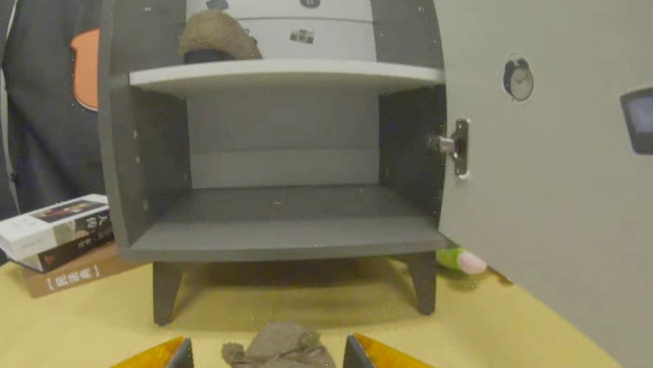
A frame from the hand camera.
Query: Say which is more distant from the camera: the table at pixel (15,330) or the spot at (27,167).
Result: the spot at (27,167)
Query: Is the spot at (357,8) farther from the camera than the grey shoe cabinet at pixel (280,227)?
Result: yes
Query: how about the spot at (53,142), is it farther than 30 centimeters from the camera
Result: yes
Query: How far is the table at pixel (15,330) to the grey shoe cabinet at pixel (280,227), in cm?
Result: roughly 43 centimeters
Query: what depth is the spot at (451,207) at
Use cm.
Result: roughly 33 centimeters
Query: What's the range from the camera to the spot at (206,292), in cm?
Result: roughly 43 centimeters
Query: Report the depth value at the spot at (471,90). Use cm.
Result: roughly 27 centimeters
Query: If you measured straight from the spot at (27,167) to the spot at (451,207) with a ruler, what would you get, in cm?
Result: roughly 104 centimeters
